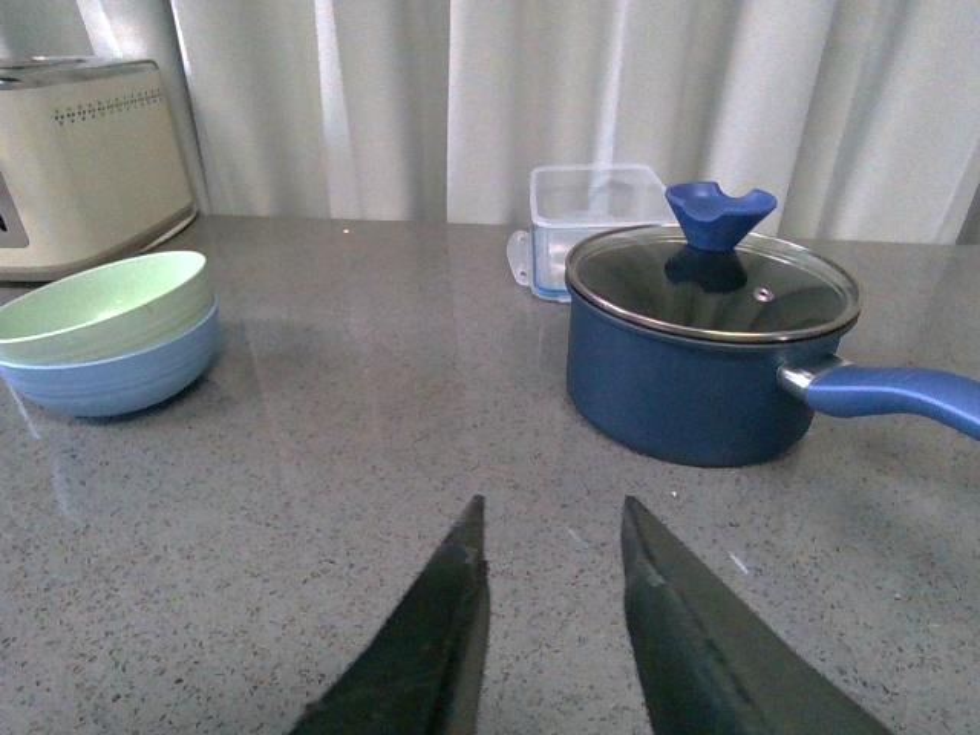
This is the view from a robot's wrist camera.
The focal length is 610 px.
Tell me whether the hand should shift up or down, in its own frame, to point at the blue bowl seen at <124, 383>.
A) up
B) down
B
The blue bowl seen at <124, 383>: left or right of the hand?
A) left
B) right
A
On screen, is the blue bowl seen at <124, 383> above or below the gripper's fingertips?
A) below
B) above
B
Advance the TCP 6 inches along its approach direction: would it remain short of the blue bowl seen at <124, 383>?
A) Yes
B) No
A
